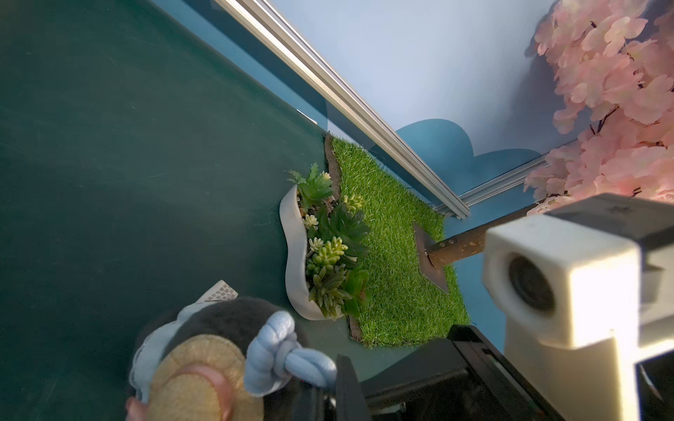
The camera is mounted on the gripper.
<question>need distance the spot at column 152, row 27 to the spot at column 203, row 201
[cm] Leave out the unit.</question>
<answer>17.9</answer>
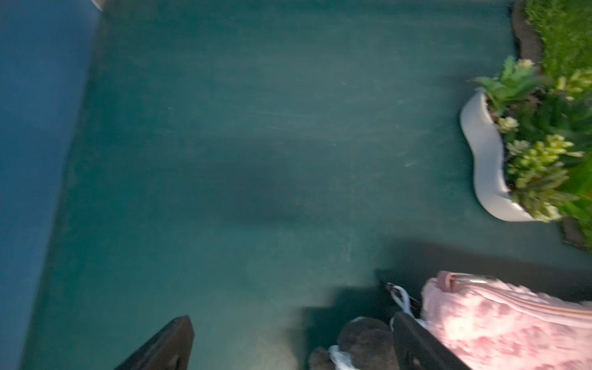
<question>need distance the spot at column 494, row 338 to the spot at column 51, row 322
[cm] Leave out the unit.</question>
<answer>40.9</answer>
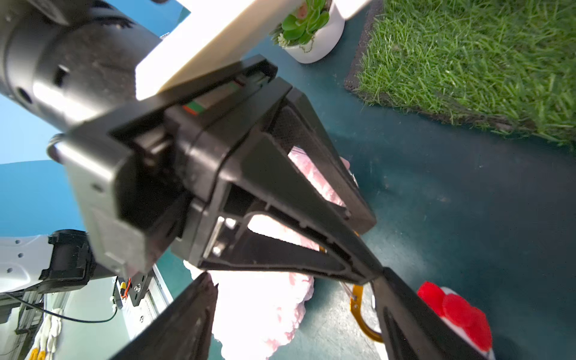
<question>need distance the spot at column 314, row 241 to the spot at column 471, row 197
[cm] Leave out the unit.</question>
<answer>13.7</answer>
